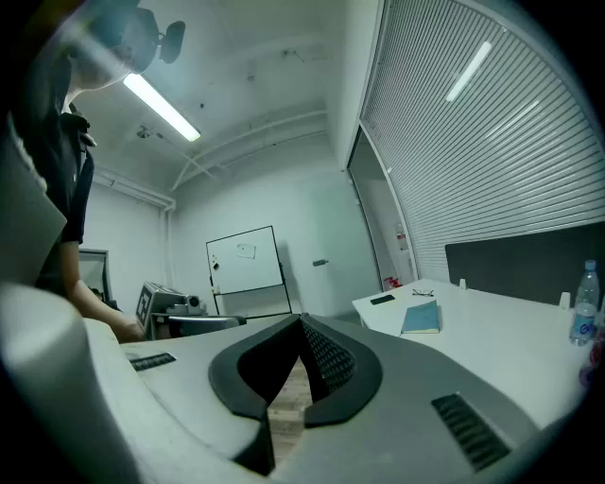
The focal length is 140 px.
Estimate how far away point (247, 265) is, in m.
2.033
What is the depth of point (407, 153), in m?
0.764
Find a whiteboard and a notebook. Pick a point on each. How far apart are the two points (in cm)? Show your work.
Whiteboard: pixel (247, 259), depth ≈ 204.1 cm
Notebook: pixel (421, 318), depth ≈ 45.2 cm
Gap across the image ≈ 132.7 cm
Depth gap = 204.1 − 45.2 = 158.9 cm
Straight-line distance = √(gap across the image² + depth gap²) = √(132.7² + 158.9²) = 207.0 cm
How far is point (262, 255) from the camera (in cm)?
203.8
